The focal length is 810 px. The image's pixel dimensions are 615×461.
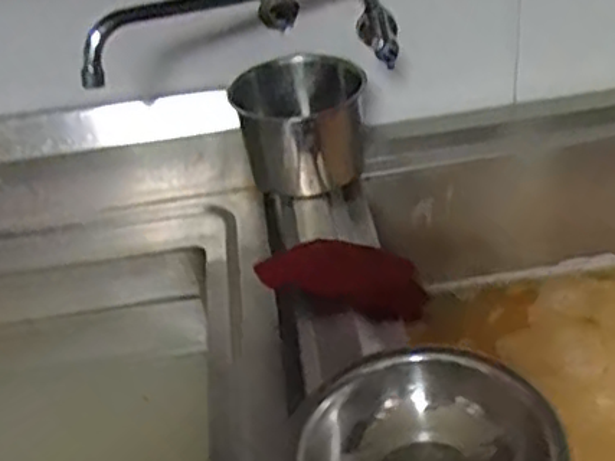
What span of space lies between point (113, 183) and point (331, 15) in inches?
13.58

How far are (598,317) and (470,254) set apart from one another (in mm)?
193

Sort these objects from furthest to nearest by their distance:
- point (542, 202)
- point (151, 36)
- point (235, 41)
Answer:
point (542, 202) > point (235, 41) > point (151, 36)

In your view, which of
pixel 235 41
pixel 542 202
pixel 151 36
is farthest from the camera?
pixel 542 202

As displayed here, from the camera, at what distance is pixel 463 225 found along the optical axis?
1.086 metres

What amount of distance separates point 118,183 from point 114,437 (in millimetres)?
409

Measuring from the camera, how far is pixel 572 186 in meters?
1.088

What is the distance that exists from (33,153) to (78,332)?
233mm

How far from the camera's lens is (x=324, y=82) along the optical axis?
3.260 ft

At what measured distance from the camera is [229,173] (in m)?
1.036

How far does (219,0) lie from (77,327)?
44.7cm

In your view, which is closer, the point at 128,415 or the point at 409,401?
the point at 409,401

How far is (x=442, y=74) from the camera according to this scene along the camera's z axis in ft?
3.471

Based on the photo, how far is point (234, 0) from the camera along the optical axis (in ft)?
3.004

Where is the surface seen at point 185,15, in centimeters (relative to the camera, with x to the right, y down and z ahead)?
(-13.1, -23.1, 87.8)

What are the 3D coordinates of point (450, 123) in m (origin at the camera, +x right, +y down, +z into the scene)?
(0.174, -0.131, 0.986)

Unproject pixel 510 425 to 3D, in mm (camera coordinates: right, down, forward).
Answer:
(140, 135, 556)

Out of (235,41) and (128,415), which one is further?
(128,415)

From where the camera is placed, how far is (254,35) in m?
0.975

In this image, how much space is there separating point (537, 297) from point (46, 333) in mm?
637

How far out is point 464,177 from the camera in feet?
3.395

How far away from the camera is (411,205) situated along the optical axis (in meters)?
1.037
